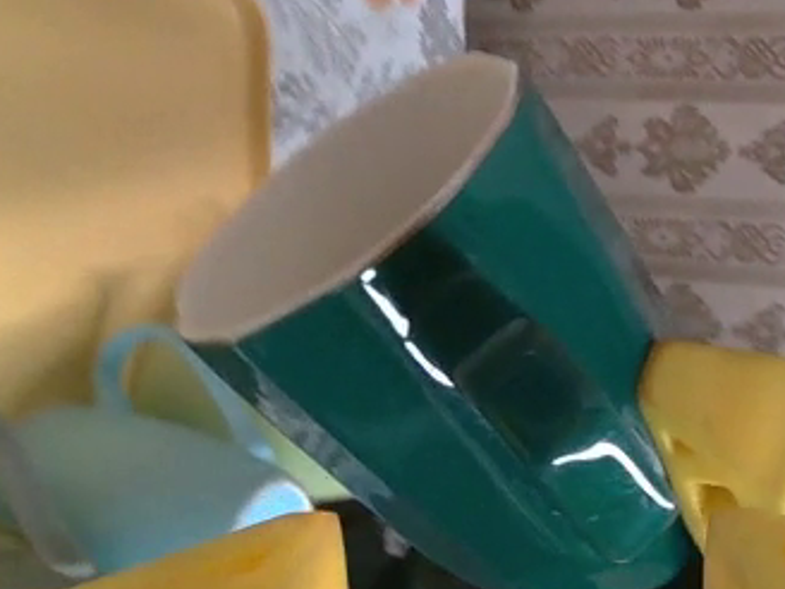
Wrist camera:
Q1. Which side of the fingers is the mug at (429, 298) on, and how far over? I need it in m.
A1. 0.015 m left.

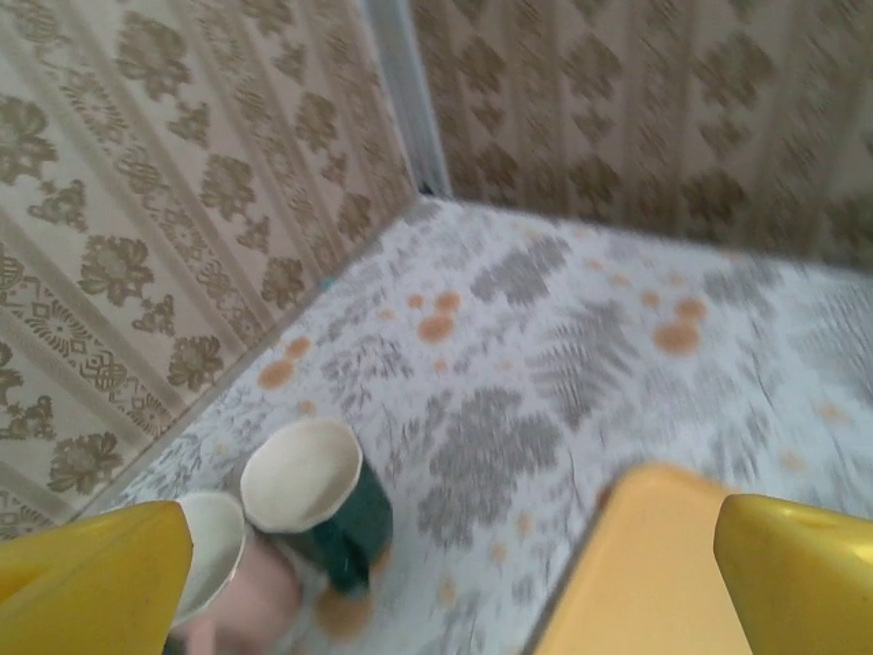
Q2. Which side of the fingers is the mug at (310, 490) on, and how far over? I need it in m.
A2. 0.097 m left.

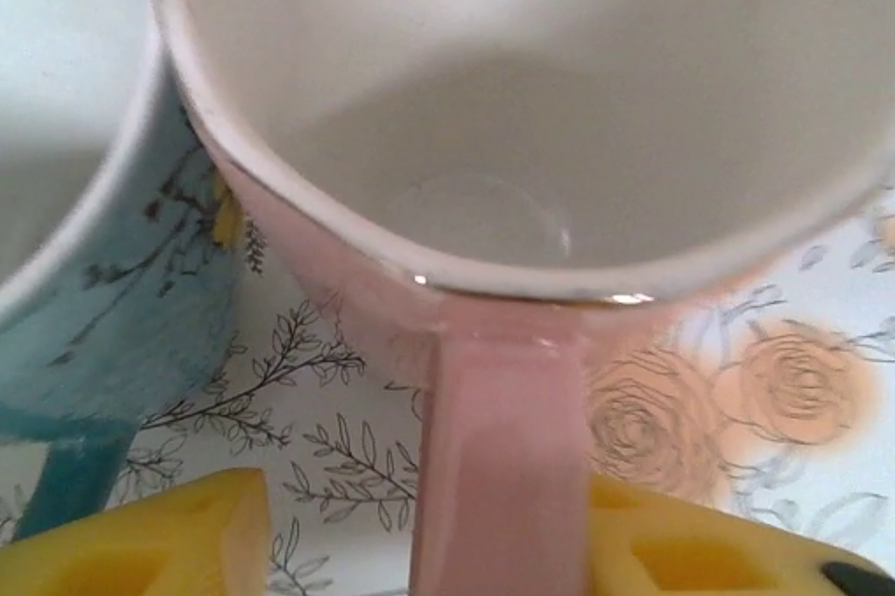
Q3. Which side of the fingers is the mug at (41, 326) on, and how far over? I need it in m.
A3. 0.039 m left.

